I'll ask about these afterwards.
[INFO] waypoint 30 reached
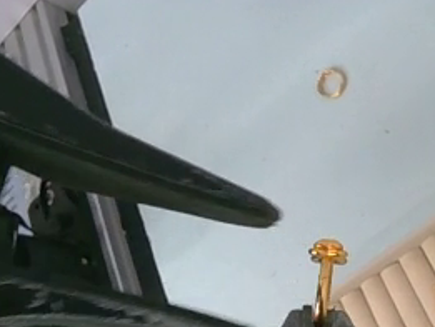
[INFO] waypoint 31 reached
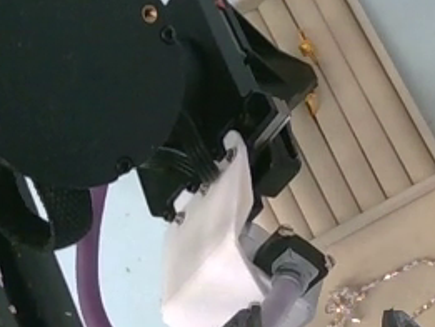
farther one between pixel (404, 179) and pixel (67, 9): pixel (404, 179)
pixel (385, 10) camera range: 378 mm
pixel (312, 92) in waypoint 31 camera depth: 372 mm
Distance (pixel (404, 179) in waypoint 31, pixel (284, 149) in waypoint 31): 111 mm
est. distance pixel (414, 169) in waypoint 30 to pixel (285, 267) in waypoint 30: 111 mm
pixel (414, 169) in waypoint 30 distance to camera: 390 mm
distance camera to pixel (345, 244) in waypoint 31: 357 mm
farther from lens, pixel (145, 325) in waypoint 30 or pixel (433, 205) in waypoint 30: pixel (433, 205) in waypoint 30
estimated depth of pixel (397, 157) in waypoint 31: 347 mm
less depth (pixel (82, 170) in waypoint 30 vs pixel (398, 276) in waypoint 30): pixel (82, 170) in waypoint 30
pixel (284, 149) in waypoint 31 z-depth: 261 mm
